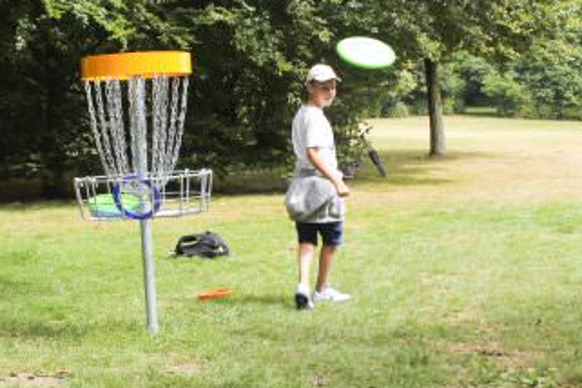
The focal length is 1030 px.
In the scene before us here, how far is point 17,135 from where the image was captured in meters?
20.6

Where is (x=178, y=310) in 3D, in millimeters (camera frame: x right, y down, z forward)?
(-905, 936, 8313)

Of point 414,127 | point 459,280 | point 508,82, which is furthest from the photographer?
point 508,82

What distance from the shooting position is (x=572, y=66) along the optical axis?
7198 cm

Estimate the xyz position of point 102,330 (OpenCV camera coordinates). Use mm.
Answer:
(-1366, 989, 7476)

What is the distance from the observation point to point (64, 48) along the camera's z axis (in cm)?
1925

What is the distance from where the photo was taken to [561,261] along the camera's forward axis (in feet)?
36.2

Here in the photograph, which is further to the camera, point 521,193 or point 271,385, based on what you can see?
point 521,193

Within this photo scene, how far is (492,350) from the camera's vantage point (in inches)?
277

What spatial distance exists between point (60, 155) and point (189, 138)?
2.62 metres

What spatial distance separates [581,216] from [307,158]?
803cm

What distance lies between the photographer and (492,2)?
22834 millimetres

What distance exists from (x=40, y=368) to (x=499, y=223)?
9391mm

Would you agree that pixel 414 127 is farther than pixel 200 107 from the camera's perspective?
Yes

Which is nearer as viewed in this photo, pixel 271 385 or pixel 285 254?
pixel 271 385

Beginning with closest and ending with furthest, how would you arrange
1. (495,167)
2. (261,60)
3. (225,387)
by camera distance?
(225,387)
(261,60)
(495,167)

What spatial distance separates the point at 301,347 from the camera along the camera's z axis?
696cm

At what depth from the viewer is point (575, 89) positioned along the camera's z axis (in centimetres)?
7086

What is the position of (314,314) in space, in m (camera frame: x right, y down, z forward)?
(0.18, 0.94, 8.11)

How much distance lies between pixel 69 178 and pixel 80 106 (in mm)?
1709

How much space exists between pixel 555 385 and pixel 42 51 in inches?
630

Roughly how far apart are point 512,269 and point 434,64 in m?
21.9

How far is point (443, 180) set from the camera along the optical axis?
23.9 m
